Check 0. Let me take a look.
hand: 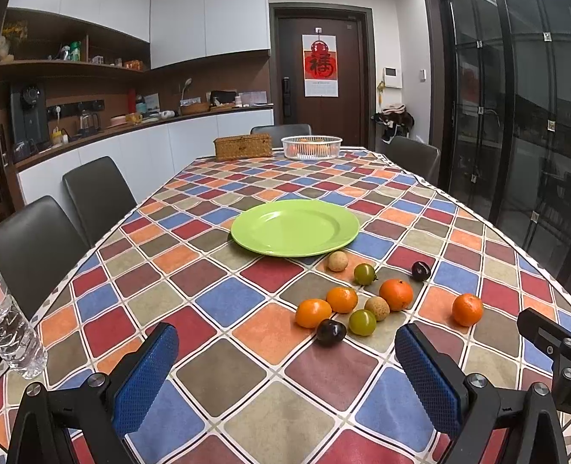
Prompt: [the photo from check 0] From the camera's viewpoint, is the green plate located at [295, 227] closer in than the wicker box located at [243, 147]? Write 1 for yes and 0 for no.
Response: 1

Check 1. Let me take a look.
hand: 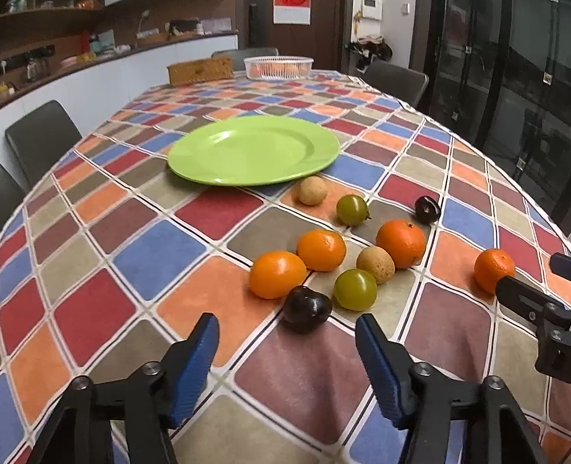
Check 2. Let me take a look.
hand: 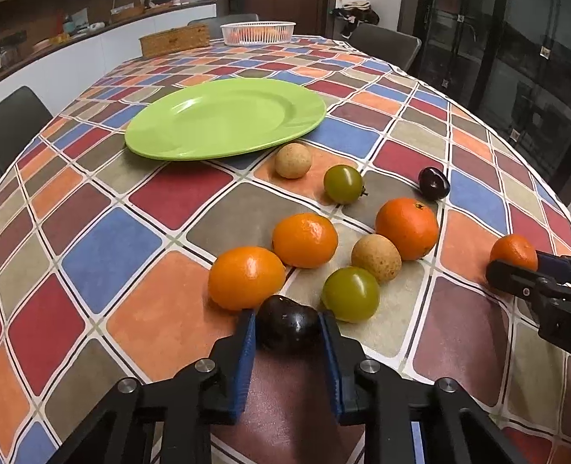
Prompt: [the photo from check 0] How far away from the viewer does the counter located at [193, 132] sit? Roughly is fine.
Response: 7 feet

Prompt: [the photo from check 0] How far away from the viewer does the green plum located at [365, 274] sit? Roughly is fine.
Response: 1 foot

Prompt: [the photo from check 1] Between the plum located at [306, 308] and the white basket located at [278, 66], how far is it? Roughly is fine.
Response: 3 feet

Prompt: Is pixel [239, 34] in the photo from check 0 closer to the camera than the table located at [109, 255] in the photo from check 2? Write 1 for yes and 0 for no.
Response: 0

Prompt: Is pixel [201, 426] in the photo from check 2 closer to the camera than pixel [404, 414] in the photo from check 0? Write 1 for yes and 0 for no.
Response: 1

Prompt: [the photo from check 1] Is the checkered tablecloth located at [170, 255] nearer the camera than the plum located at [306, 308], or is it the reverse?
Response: The plum

